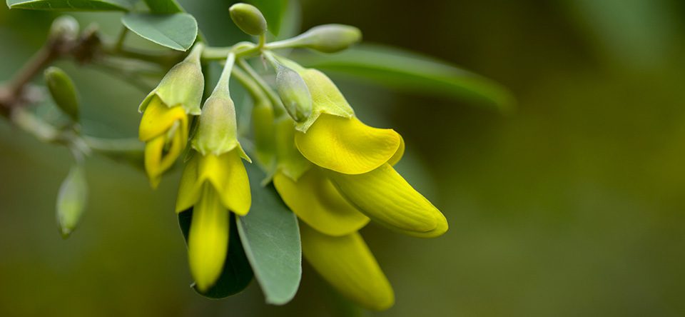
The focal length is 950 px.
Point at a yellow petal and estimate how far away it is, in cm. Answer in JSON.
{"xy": [391, 202], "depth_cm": 11.7}
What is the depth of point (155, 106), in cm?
11.5
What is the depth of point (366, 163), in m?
0.117
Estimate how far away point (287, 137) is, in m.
0.127
